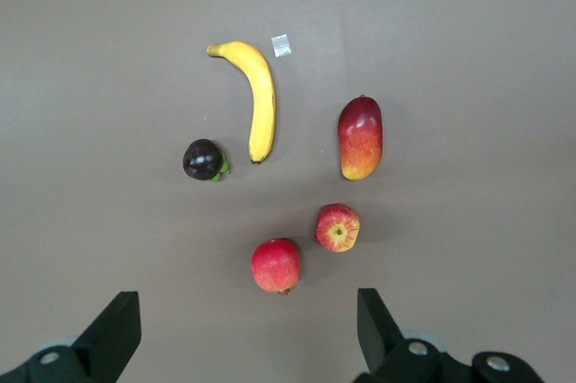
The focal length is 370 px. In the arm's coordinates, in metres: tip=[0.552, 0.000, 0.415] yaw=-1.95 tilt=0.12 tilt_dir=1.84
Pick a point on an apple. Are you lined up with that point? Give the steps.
Apple: at (338, 223)
Spot straight below the gripper: (294, 155)
Gap right in the image ≈ 0.065 m
Gap up in the image ≈ -0.091 m
Image right, in the arm's axes = (cos(yaw), sin(yaw)) = (cos(-1.95), sin(-1.95)) = (-0.370, -0.929)
Image up, in the arm's axes = (-sin(yaw), cos(yaw)) = (0.929, -0.370)
Move = gap right × image right + gap up × image up = 0.065 × (-0.370, -0.929) + (-0.091) × (0.929, -0.370) = (-0.109, -0.027) m
Goal = tip + move = (0.552, 0.000) + (-0.109, -0.027) = (0.443, -0.027) m
Length of the move = √((-0.109)² + (-0.027)²) = 0.112 m
Lined up (within 0.02 m)? 0.112 ≥ 0.02, so no
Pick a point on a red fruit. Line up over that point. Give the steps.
Red fruit: at (274, 263)
Spot straight below the gripper: (294, 155)
Gap right in the image ≈ -0.027 m
Gap up in the image ≈ -0.153 m
Image right, in the arm's axes = (cos(yaw), sin(yaw)) = (cos(-1.95), sin(-1.95)) = (-0.370, -0.929)
Image up, in the arm's axes = (-sin(yaw), cos(yaw)) = (0.929, -0.370)
Move = gap right × image right + gap up × image up = -0.027 × (-0.370, -0.929) + (-0.153) × (0.929, -0.370) = (-0.132, 0.082) m
Goal = tip + move = (0.552, 0.000) + (-0.132, 0.082) = (0.420, 0.082) m
Length of the move = √((-0.132)² + 0.082²) = 0.155 m
Lined up before moving (within 0.02 m)? 0.155 ≥ 0.02, so no
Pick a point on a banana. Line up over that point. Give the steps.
Banana: at (247, 59)
Spot straight below the gripper: (294, 155)
Gap right in the image ≈ -0.065 m
Gap up in the image ≈ 0.145 m
Image right, in the arm's axes = (cos(yaw), sin(yaw)) = (cos(-1.95), sin(-1.95)) = (-0.370, -0.929)
Image up, in the arm's axes = (-sin(yaw), cos(yaw)) = (0.929, -0.370)
Move = gap right × image right + gap up × image up = -0.065 × (-0.370, -0.929) + 0.145 × (0.929, -0.370) = (0.159, 0.007) m
Goal = tip + move = (0.552, 0.000) + (0.159, 0.007) = (0.711, 0.007) m
Length of the move = √(0.159² + 0.007²) = 0.159 m
Lined up before moving (within 0.02 m)? 0.159 ≥ 0.02, so no
